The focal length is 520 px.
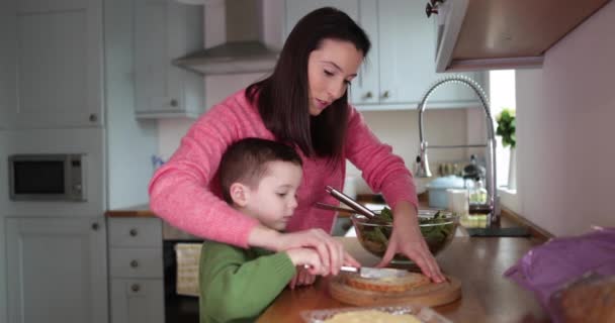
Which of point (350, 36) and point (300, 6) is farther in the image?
point (300, 6)

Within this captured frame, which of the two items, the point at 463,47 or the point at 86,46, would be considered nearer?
the point at 463,47

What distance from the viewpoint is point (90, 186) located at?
8.93 feet

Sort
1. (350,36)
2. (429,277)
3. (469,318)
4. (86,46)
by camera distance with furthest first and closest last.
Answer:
(86,46)
(350,36)
(429,277)
(469,318)

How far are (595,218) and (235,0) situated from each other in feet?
7.87

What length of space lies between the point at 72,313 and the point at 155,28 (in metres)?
1.66

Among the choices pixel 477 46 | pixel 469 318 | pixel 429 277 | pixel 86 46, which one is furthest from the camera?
pixel 86 46

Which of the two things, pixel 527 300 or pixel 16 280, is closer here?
pixel 527 300

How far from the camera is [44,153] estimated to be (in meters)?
2.79

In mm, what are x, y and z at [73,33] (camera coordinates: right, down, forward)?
(-1259, -688, 2779)

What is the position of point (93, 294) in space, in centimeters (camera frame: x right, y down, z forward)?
(-114, 71, 276)

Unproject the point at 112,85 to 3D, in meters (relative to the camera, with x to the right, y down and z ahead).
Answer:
(-1.06, -0.42, 2.82)

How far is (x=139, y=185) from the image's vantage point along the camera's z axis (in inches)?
120

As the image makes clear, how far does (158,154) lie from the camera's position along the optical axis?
336 cm

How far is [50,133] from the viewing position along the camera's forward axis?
279 cm

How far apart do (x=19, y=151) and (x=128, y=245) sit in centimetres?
82

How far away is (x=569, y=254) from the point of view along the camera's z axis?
0.63m

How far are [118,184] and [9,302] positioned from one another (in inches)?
36.0

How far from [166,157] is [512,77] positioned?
213 cm

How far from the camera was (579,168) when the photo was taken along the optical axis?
1.20m

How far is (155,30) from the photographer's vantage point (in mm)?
3020

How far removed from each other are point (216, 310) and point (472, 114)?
8.26 ft

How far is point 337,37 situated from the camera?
1.09 metres
